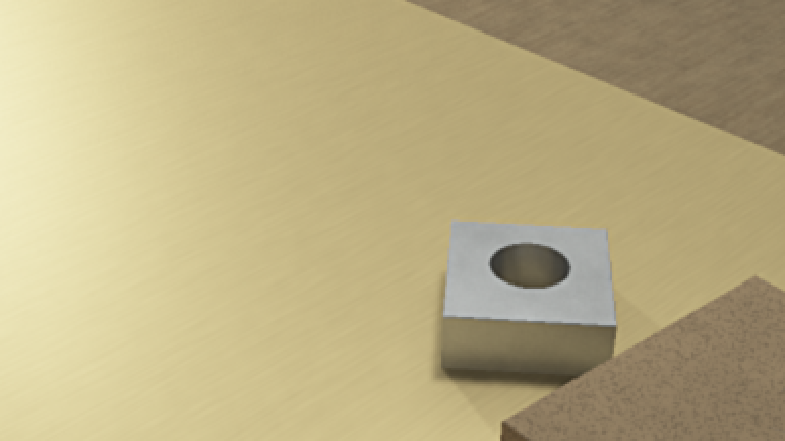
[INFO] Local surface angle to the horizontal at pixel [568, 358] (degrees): 90
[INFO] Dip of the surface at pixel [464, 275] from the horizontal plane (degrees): 0
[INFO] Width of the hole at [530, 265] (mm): 34
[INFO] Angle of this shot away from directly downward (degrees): 58
